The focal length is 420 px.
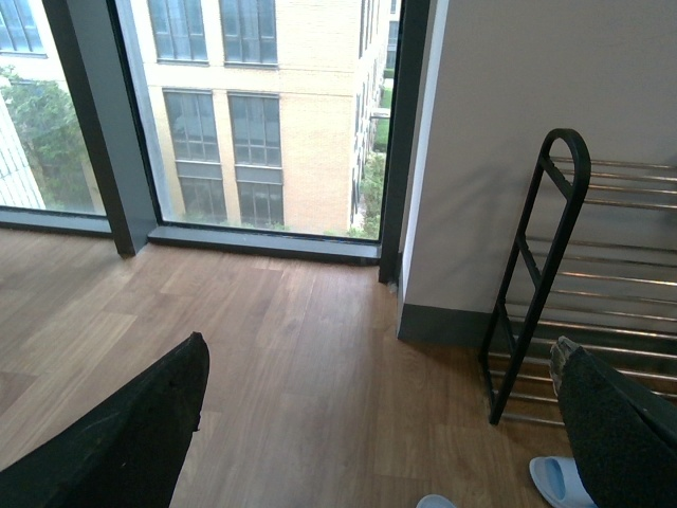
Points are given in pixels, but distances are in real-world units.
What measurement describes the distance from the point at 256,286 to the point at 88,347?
410 millimetres

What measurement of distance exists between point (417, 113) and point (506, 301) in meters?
0.431

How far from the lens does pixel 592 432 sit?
8.3 cm

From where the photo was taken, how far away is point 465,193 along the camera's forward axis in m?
0.716

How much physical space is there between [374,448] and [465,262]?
0.366 meters

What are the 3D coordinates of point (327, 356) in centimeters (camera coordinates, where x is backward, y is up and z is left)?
(-90.8, -20.6, 2.3)

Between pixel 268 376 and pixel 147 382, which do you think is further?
pixel 268 376

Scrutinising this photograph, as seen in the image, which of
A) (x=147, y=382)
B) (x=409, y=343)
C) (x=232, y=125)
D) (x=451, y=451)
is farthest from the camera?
(x=232, y=125)

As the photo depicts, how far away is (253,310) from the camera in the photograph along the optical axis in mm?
1041

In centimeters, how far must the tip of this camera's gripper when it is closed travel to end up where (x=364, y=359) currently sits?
81.9

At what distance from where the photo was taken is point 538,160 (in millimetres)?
622

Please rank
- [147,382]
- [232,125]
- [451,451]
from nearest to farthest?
[147,382] → [451,451] → [232,125]

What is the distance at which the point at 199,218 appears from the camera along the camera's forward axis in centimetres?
135.2

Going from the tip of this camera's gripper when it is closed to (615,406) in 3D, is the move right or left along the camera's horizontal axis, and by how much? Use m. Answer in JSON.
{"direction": "right", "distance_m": 0.042}

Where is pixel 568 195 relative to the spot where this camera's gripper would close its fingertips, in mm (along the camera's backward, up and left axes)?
(-384, 96, -258)

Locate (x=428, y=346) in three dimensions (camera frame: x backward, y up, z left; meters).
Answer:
(-0.925, -0.190, -0.199)

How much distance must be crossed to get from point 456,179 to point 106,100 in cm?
92.1

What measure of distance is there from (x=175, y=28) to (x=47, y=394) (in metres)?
0.897

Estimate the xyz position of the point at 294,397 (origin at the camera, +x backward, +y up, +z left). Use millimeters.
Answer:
(-813, -265, 83)

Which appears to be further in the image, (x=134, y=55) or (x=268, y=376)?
(x=134, y=55)

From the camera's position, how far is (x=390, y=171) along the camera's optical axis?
1.004m

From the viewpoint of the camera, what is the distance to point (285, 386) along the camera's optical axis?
0.833m

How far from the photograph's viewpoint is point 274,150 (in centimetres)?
119.0

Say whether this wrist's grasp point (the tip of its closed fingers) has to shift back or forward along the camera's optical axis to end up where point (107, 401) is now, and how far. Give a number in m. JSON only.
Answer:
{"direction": "back", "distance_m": 0.028}

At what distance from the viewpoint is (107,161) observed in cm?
112.6

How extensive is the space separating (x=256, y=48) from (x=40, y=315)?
83.8 cm

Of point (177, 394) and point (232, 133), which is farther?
point (232, 133)
